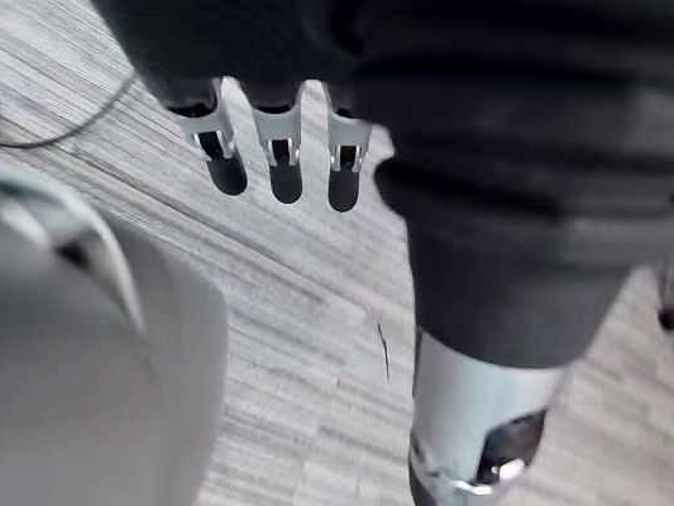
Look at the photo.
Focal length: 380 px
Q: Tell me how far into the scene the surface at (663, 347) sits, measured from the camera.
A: ~863 millimeters
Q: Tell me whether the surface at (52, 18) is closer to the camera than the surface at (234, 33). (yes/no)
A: No
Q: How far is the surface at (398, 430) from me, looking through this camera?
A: ~589 millimeters
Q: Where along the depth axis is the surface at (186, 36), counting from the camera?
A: ~70 millimeters
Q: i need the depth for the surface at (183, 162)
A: ~548 millimeters
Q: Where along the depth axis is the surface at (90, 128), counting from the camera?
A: ~515 millimeters
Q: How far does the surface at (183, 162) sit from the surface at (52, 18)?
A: ~248 millimeters
